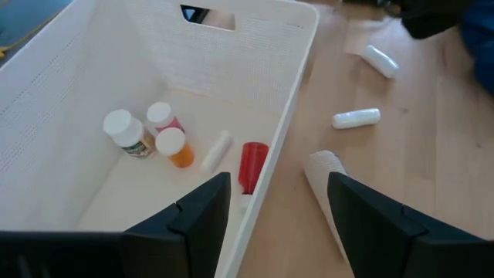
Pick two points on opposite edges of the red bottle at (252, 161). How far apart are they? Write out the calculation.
True size ≈ 8.4 cm
Endpoints: (248, 194), (256, 142)
Size in pixels = sqrt((256 - 248)^2 + (194 - 142)^2) = 53 px
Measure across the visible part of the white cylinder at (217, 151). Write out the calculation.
True size ≈ 8.4 cm
Endpoints: (205, 172), (229, 132)
Size in pixels = sqrt((229 - 205)^2 + (172 - 132)^2) = 47 px
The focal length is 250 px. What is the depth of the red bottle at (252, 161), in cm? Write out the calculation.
Distance = focal length * true size / size in pixels = 250 * 8.4 / 53 = 39.6 cm
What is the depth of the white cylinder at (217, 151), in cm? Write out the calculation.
Distance = focal length * true size / size in pixels = 250 * 8.4 / 47 = 44.7 cm
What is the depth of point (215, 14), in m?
0.62
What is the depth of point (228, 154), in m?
0.44
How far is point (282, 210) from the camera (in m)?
0.39
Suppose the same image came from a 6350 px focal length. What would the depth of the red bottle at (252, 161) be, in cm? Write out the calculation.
Distance = focal length * true size / size in pixels = 6350 * 8.4 / 53 = 1006.4 cm
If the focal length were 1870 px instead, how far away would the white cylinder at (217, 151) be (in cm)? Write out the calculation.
Distance = focal length * true size / size in pixels = 1870 * 8.4 / 47 = 334.2 cm
